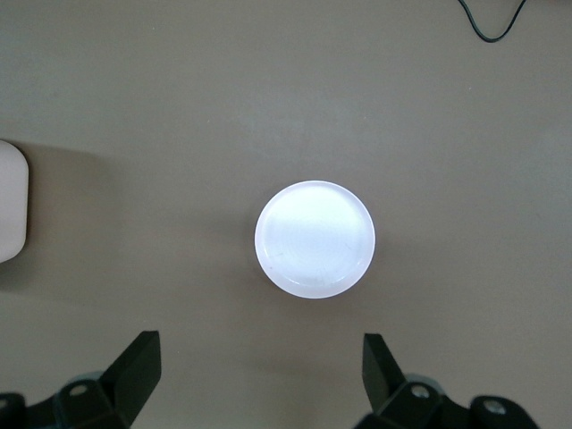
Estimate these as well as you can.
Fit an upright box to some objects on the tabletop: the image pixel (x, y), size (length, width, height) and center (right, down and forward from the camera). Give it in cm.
- white round plate: [314, 239], [18.1, 18.0, 1.5], [4.4, 4.0, 54.3] cm

